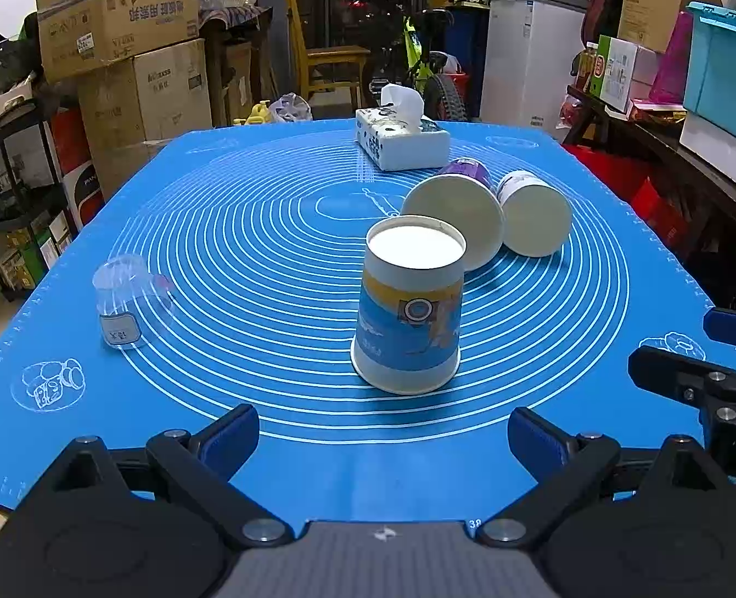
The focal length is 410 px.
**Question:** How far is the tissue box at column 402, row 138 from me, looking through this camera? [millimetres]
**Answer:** approx. 456mm

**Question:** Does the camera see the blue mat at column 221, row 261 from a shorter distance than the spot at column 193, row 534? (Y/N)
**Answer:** N

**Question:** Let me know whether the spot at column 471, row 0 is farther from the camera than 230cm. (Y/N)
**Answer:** N

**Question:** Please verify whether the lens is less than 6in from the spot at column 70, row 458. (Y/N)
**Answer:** Y

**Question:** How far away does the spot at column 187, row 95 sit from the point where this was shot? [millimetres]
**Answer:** approx. 1073mm

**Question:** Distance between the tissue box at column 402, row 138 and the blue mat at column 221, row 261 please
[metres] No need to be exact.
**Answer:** approx. 0.26m

